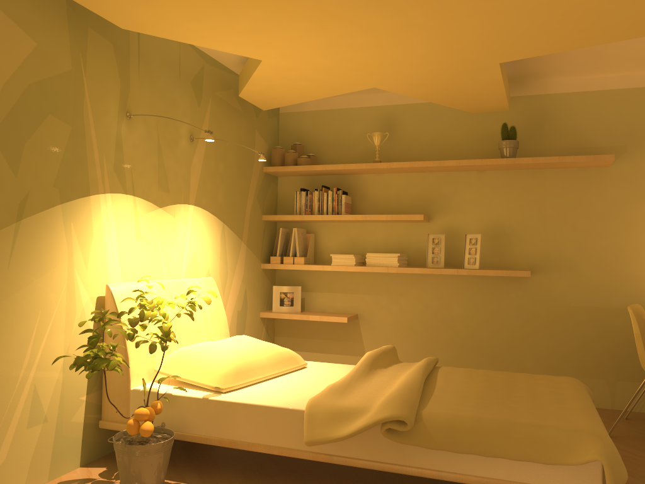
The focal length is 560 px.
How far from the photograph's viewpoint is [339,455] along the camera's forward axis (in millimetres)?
2379

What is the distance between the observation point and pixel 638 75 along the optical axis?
3.99 meters

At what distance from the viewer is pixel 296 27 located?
269 centimetres

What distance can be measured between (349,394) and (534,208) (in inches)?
94.6

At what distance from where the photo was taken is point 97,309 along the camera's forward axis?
2.82m

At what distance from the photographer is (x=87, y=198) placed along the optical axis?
275 cm

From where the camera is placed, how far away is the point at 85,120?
8.97 ft

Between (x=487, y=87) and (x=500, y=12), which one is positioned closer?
(x=500, y=12)

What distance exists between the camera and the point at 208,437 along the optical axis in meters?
2.59

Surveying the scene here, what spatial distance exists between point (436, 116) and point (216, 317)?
7.67 feet

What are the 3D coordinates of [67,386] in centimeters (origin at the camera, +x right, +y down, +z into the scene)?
(-121, 68, 264)

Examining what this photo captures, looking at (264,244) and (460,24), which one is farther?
(264,244)

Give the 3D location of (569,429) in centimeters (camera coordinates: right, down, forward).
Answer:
(93, 70, 210)

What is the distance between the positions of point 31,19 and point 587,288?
12.5 ft

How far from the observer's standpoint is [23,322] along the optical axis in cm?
241

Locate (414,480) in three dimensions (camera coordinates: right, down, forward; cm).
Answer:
(43, 113, 265)

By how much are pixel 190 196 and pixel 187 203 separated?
59 mm

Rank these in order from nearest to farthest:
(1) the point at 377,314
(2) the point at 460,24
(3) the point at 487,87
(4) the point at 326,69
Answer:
(2) the point at 460,24, (4) the point at 326,69, (3) the point at 487,87, (1) the point at 377,314

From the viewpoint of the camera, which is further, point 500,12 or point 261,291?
point 261,291

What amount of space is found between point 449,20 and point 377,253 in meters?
2.30

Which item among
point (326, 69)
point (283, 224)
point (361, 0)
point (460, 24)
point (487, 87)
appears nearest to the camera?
point (361, 0)

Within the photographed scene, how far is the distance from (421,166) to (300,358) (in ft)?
5.80

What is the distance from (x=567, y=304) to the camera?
4103 mm
